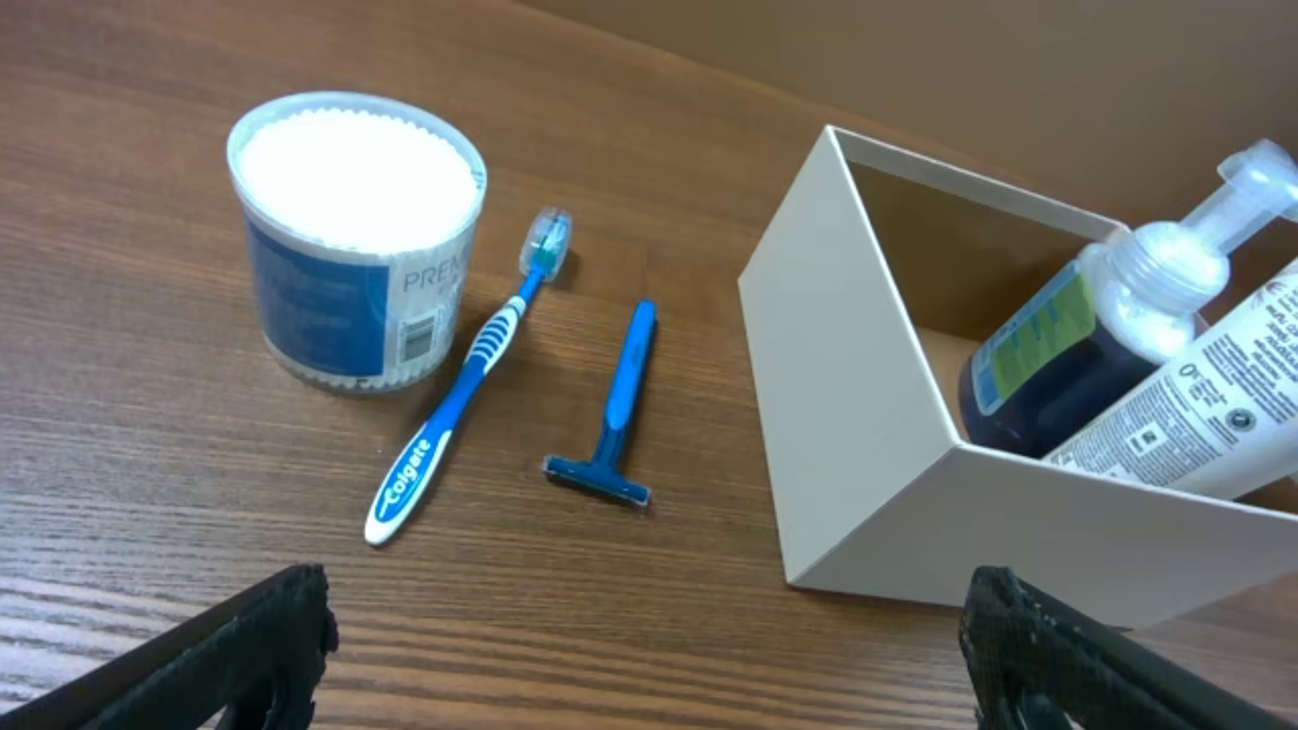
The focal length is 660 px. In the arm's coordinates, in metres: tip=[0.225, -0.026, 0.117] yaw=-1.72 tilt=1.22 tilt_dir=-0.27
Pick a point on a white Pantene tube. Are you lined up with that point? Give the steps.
White Pantene tube: at (1197, 434)
Spot straight below the gripper: below the image
Error right in the image ≈ 0.231 m
Error up in the image ≈ 0.110 m
Image right, in the arm's axes = (cos(yaw), sin(yaw)) = (cos(-1.72), sin(-1.72)) = (-0.149, -0.989)
Image up, in the arm's axes = (-sin(yaw), cos(yaw)) = (0.989, -0.149)
Move = error right * image right + error up * image up = 0.231 * (-0.149, -0.989) + 0.110 * (0.989, -0.149) = (0.074, -0.245) m
New position = tip + move = (0.225, -0.026) + (0.074, -0.245) = (0.299, -0.271) m
Length of the move = sqrt(0.074^2 + (-0.245)^2) = 0.256 m
Lined up (within 0.02 m)? 0.256 >= 0.02, so no
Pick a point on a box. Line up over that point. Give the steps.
Box: at (907, 250)
Spot straight below the gripper: below the image
Error right in the image ≈ 0.174 m
Error up in the image ≈ 0.254 m
Image right, in the arm's axes = (cos(yaw), sin(yaw)) = (cos(-1.72), sin(-1.72)) = (-0.149, -0.989)
Image up, in the arm's axes = (-sin(yaw), cos(yaw)) = (0.989, -0.149)
Move = error right * image right + error up * image up = 0.174 * (-0.149, -0.989) + 0.254 * (0.989, -0.149) = (0.225, -0.210) m
New position = tip + move = (0.225, -0.026) + (0.225, -0.210) = (0.450, -0.236) m
Length of the move = sqrt(0.225^2 + (-0.210)^2) = 0.308 m
Lined up already (within 0.02 m)? 0.308 >= 0.02, so no
